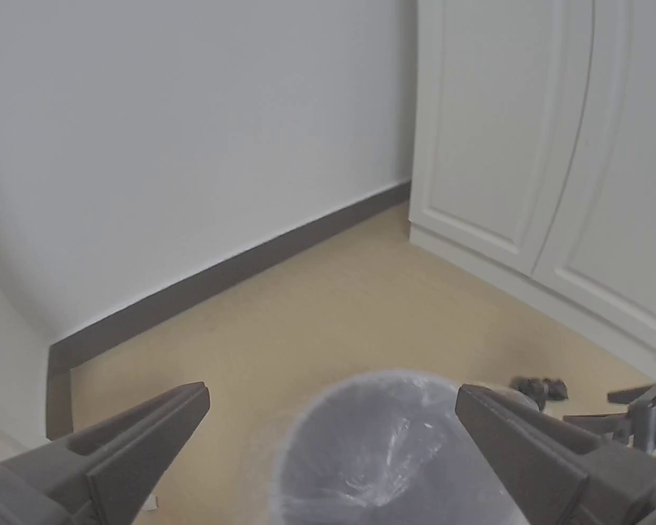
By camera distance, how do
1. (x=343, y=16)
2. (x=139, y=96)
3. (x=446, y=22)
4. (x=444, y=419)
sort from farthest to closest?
(x=343, y=16) → (x=446, y=22) → (x=139, y=96) → (x=444, y=419)

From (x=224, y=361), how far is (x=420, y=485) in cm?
45.5

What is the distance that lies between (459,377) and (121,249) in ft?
2.562

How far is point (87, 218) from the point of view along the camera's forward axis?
17.69 inches

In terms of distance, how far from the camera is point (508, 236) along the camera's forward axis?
0.606m

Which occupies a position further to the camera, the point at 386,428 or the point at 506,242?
the point at 506,242

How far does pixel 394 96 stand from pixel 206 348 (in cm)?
97.6

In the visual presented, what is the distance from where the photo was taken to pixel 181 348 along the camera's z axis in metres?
0.596

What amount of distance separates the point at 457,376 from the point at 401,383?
0.316 meters

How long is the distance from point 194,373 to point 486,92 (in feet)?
2.951

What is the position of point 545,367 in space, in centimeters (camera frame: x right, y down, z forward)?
(48.9, 23.9, 48.9)

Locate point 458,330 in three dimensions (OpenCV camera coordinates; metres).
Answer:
(0.312, 0.163, 0.604)

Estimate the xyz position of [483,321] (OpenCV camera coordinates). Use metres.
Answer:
(0.388, 0.149, 0.617)

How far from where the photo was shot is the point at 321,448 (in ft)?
0.890

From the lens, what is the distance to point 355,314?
2.195 feet

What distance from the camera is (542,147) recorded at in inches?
17.74

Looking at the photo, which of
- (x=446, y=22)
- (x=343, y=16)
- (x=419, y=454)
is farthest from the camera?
(x=343, y=16)

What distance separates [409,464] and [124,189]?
699 millimetres

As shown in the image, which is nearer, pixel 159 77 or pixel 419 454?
pixel 419 454

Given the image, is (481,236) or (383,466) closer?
(383,466)

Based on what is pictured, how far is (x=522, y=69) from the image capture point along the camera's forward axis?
405 mm

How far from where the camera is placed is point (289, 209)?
79.3cm

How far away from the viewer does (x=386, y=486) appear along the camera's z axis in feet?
0.946
